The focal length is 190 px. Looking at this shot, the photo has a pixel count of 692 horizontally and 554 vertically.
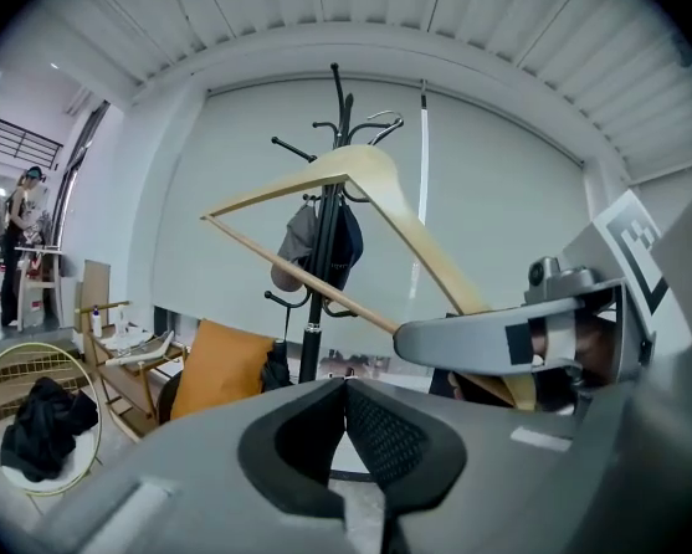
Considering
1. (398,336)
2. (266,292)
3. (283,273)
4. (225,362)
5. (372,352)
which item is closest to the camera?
(398,336)

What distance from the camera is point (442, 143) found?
0.965 meters

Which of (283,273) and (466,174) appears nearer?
(283,273)

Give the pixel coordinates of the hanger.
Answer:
(369, 173)

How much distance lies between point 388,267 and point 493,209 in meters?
0.778

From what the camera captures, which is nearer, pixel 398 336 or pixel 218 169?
pixel 398 336

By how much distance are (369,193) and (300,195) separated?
0.928 meters

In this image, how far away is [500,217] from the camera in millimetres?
944

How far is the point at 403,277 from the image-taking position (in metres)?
0.941

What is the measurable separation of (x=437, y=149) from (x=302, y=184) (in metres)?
1.201

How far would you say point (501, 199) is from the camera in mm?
947

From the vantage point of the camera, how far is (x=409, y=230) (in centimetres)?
13.7

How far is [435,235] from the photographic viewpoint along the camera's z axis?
945mm

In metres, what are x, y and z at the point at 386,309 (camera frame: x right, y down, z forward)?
(0.210, 0.167, 0.935)

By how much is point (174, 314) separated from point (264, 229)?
3.719 ft

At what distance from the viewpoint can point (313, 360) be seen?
486 millimetres

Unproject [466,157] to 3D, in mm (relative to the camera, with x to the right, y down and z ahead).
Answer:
(754, -762, 959)

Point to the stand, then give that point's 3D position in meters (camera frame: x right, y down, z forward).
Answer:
(318, 307), at (-0.072, 0.080, 0.488)

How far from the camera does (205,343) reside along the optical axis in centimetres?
69.1
